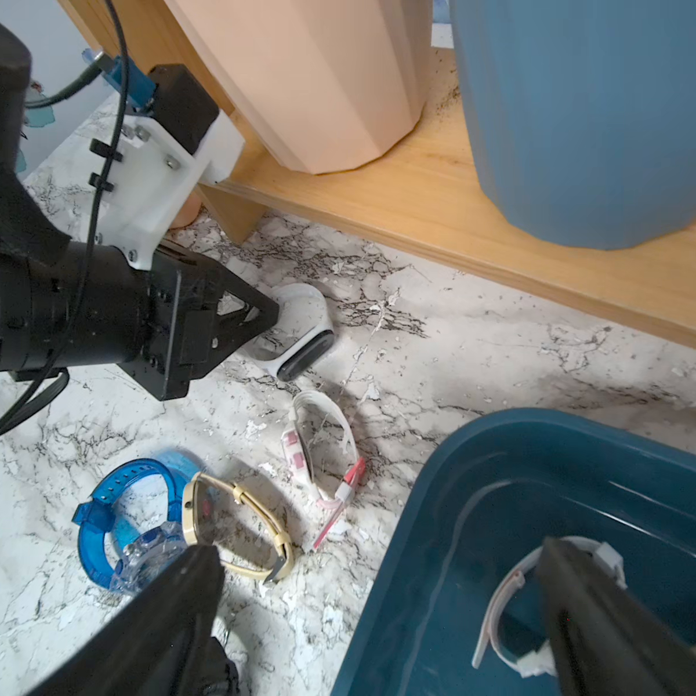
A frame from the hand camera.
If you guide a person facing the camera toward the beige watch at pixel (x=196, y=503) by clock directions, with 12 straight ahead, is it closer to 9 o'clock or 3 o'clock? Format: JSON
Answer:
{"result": "3 o'clock"}
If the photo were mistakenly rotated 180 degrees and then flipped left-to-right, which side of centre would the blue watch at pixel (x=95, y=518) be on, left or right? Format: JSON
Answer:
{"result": "left"}
